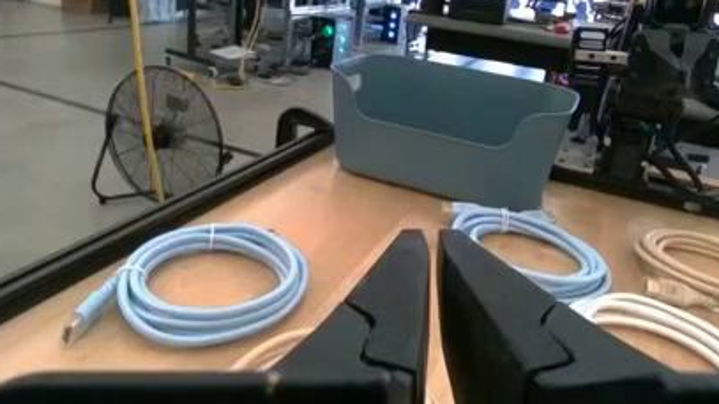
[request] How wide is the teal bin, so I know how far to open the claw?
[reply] 24 centimetres
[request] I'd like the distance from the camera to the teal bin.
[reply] 60 centimetres
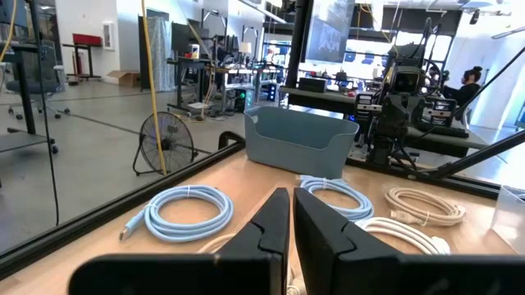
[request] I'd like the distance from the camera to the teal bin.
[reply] 62 centimetres
